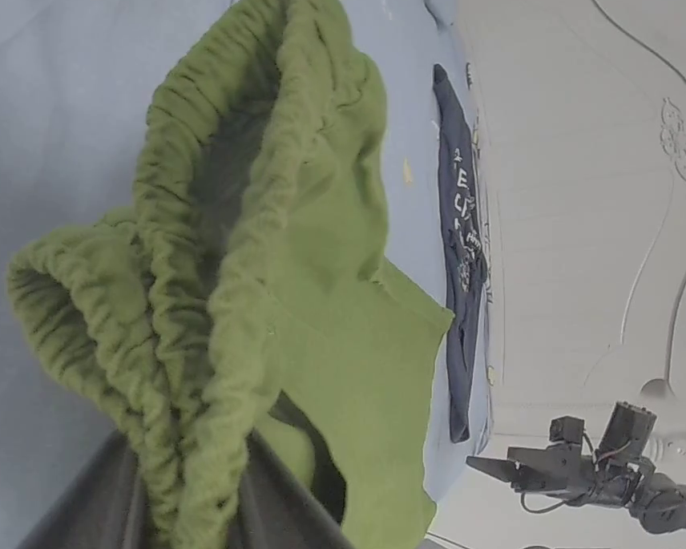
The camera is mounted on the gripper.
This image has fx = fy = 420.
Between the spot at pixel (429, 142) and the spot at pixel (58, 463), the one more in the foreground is the spot at pixel (58, 463).
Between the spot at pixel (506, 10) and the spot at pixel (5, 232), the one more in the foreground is the spot at pixel (5, 232).
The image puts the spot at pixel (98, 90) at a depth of 13.4 cm.
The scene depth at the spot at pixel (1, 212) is 10.0 cm.
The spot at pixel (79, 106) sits 12.6 cm from the camera.
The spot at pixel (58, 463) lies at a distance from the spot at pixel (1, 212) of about 9.3 cm.
